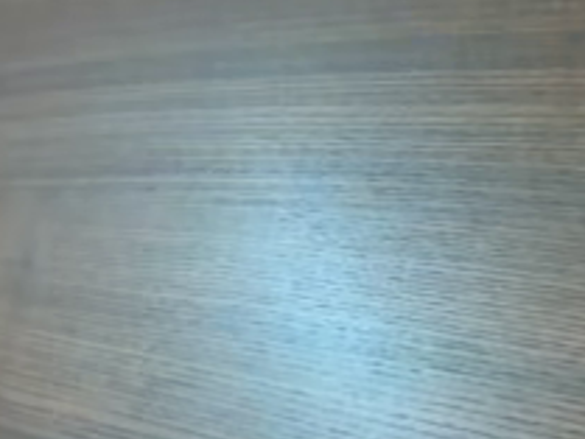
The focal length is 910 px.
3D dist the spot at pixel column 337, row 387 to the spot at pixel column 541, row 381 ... 7.1cm.
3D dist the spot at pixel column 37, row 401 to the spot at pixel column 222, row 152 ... 12.6cm.
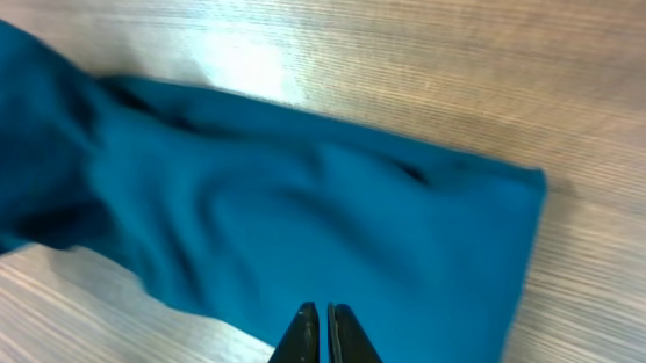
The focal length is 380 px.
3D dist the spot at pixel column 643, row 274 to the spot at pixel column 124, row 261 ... 32.7cm.
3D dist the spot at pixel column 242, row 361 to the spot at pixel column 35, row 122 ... 21.3cm.
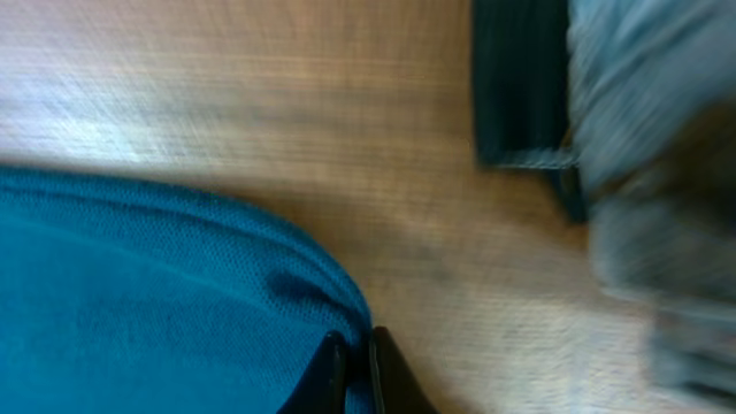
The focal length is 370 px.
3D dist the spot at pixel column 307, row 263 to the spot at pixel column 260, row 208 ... 2.3cm.
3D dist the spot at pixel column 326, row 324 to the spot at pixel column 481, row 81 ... 8.4cm.
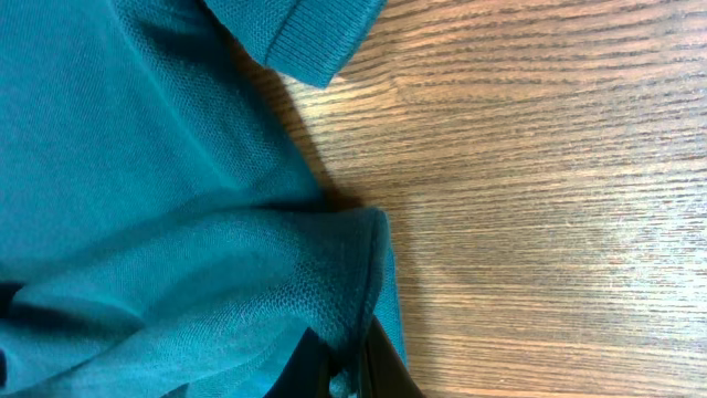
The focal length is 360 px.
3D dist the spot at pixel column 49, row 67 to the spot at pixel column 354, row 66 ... 12.5cm.
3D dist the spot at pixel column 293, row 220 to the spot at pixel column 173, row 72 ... 6.3cm.
